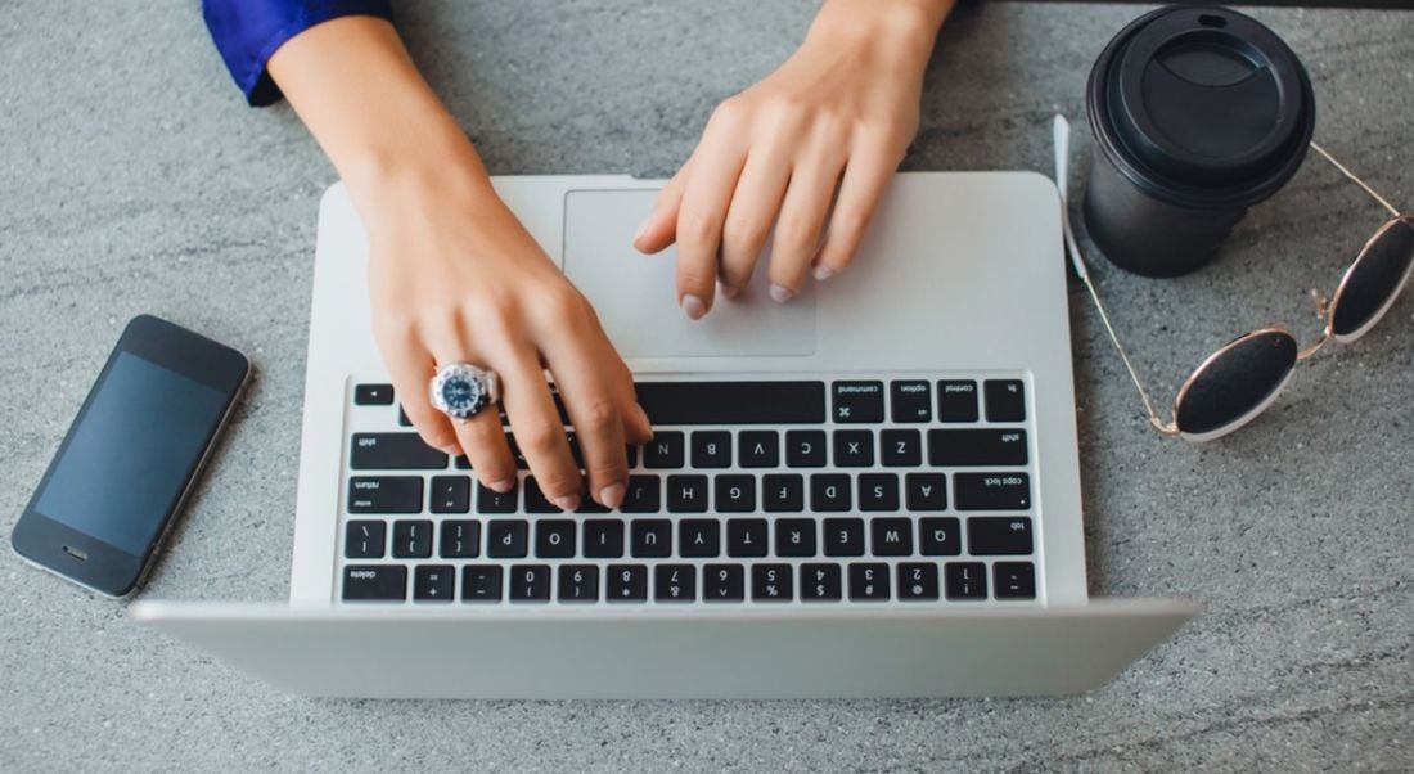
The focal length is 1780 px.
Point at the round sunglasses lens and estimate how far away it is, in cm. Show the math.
Position in the image: (1234, 383)
Endpoints: (1181, 432), (1291, 337)
Size in the image = √((1291 - 1181)² + (432 - 337)²) = 145 px
True size ≈ 5.7 cm
Depth = focal length × true size / size in the image = 1780 × 5.7 / 145 = 70.0 cm
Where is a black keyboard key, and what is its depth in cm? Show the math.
Position in the image: (733, 403)
Endpoints: (638, 403), (823, 404)
Size in the image = √((823 - 638)² + (404 - 403)²) = 185 px
True size ≈ 7.3 cm
Depth = focal length × true size / size in the image = 1780 × 7.3 / 185 = 70.2 cm
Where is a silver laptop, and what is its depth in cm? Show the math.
Position in the image: (734, 495)
Endpoints: (140, 606), (1073, 436)
Size in the image = √((1073 - 140)² + (606 - 436)²) = 948 px
True size ≈ 36.8 cm
Depth = focal length × true size / size in the image = 1780 × 36.8 / 948 = 69.1 cm
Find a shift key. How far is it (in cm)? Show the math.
Position in the image: (393, 453)
Endpoints: (351, 450), (446, 458)
Size in the image = √((446 - 351)² + (458 - 450)²) = 95 px
True size ≈ 3.7 cm
Depth = focal length × true size / size in the image = 1780 × 3.7 / 95 = 69.3 cm
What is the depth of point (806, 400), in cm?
70.0
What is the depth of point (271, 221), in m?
0.759
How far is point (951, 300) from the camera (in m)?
0.713
